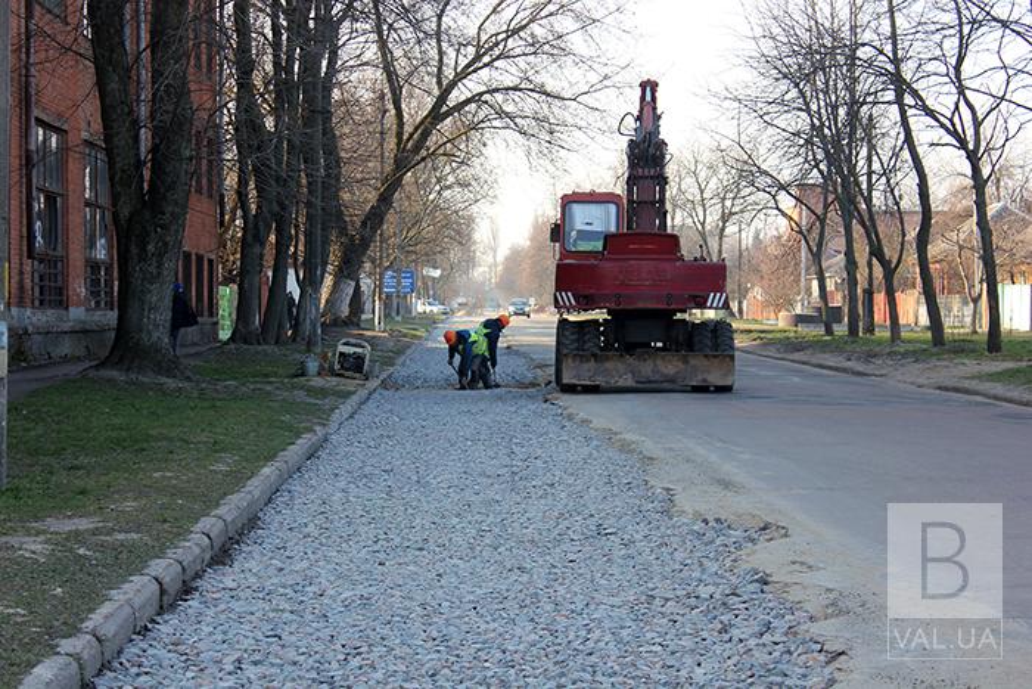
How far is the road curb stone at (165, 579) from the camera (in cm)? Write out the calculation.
Opposite edges: (152, 561), (174, 601)
True span ≈ 25.7 cm
Span in pixels = √((174 - 152)² + (601 - 561)²) = 46 px
Focal length ≈ 1280 px
Depth = focal length × true span / span in pixels = 1280 × 25.7 / 46 = 715.1 cm
